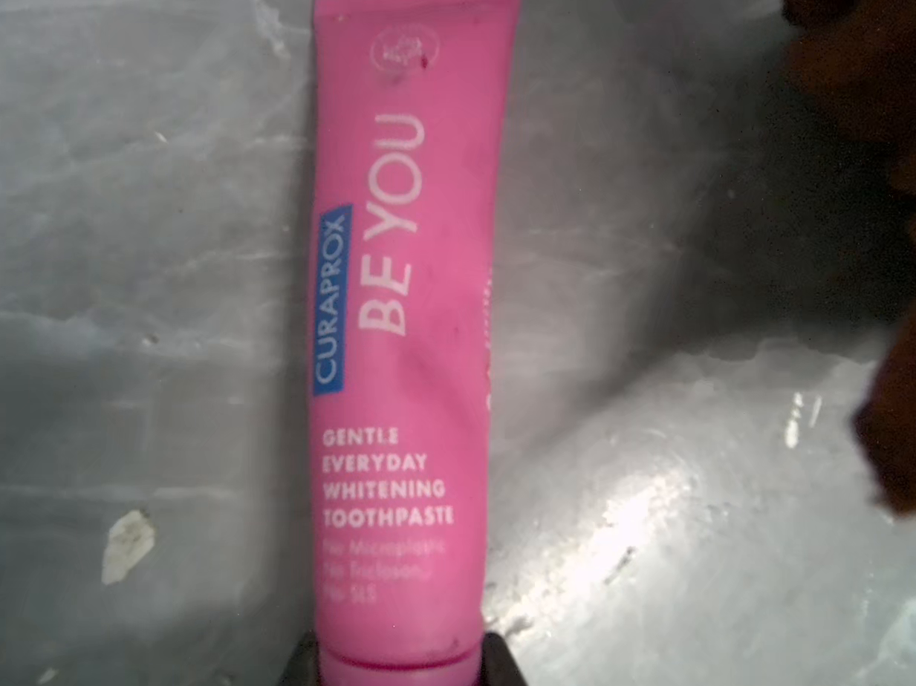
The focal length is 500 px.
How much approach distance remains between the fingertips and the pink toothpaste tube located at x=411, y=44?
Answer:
53 mm
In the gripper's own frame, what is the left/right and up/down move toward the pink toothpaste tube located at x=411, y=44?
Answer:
1 mm to the left, 98 mm up
